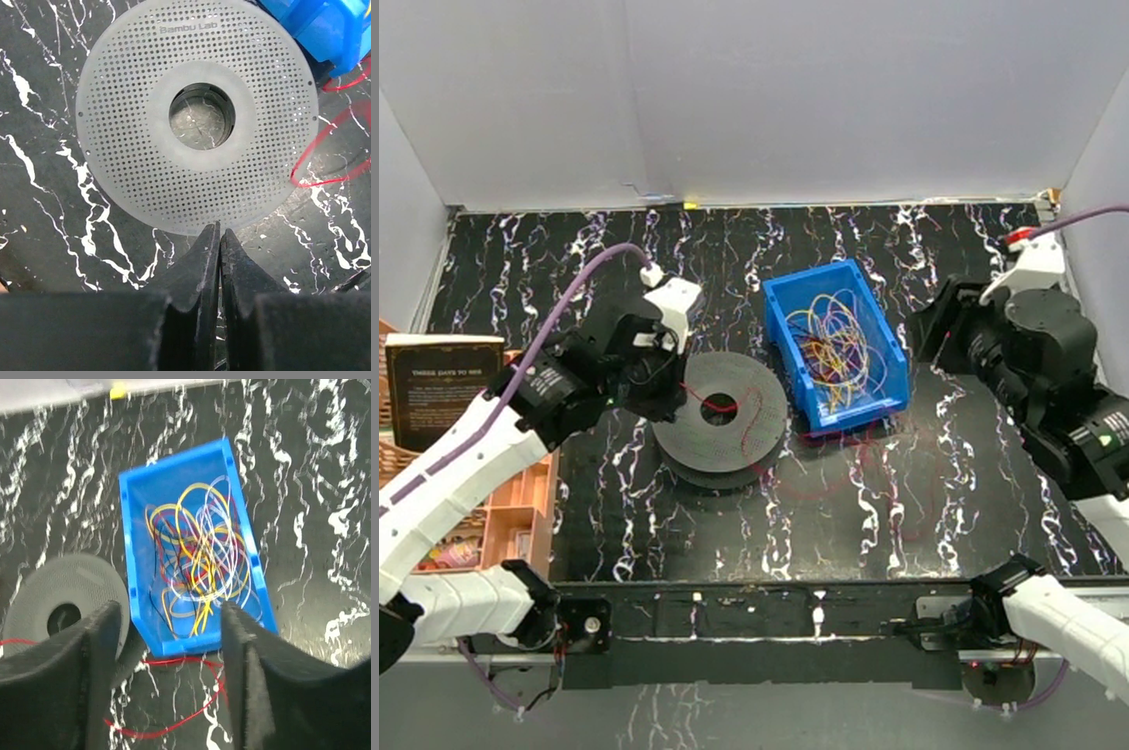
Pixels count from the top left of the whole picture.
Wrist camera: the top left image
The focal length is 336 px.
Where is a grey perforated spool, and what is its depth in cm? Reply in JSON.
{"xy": [135, 155], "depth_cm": 27.1}
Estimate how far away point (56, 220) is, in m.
0.328
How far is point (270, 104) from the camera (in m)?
0.279
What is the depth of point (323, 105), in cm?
35.4
